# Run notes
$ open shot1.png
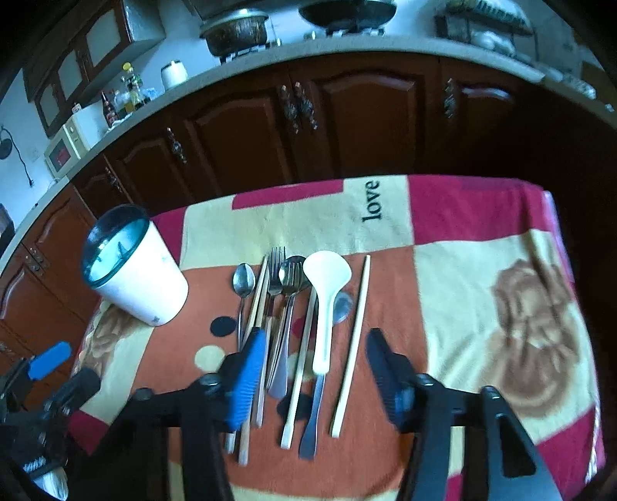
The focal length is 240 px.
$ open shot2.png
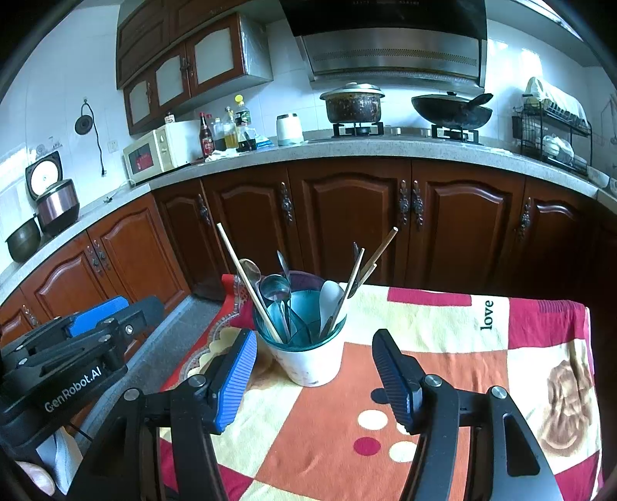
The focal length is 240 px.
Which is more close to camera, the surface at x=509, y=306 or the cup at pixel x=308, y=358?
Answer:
cup at pixel x=308, y=358
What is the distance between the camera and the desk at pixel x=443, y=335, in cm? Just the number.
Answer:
35.4
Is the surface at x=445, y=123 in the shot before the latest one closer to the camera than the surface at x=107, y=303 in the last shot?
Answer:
no
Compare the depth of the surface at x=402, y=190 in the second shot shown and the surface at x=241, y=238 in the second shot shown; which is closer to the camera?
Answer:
surface at x=402, y=190 in the second shot shown
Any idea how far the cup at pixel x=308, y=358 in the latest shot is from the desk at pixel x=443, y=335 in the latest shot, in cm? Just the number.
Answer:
24.3
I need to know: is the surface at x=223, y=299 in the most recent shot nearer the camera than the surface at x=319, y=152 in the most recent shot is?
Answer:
no
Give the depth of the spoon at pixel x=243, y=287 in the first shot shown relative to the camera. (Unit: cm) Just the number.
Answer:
28.2
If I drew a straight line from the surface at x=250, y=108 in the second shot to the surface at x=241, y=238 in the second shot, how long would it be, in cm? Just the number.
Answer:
84.7
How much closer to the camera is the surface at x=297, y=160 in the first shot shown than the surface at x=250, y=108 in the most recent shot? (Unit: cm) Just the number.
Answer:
46.5
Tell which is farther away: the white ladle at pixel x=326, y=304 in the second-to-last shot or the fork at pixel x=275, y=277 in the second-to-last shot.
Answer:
fork
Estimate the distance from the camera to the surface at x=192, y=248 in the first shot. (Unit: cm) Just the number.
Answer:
33.7
